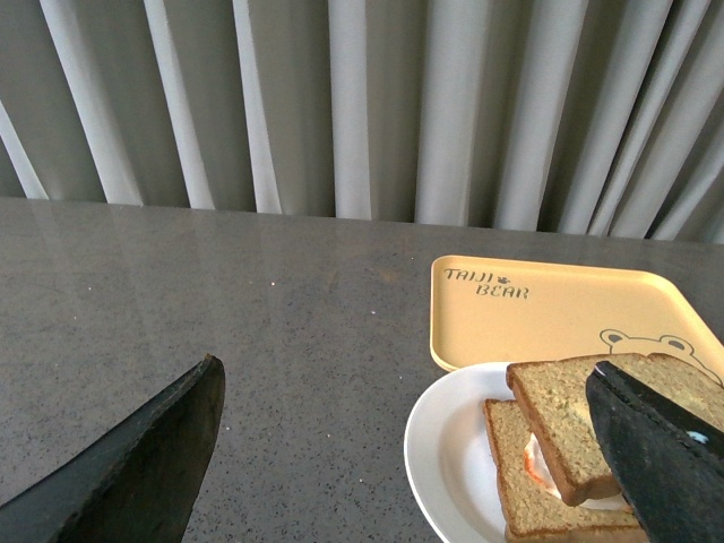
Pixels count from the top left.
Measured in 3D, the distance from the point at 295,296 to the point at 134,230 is 13.1 in.
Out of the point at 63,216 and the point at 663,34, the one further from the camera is the point at 63,216.
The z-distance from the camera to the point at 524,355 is 18.3 in.
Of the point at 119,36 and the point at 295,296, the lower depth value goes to the point at 295,296.
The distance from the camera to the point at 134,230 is 27.8 in.
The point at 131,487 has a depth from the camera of 2.6 in.
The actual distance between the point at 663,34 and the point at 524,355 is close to 16.8 in.
